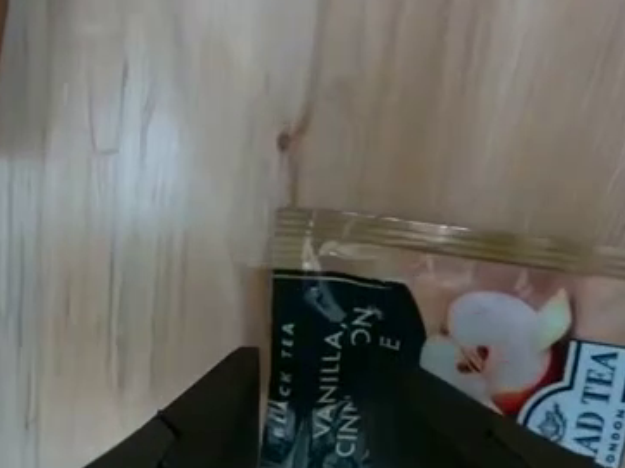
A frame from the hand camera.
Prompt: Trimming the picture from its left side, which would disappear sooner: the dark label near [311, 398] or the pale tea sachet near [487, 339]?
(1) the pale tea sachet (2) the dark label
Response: 2

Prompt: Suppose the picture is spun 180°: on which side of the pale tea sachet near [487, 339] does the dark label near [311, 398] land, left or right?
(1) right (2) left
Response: 1

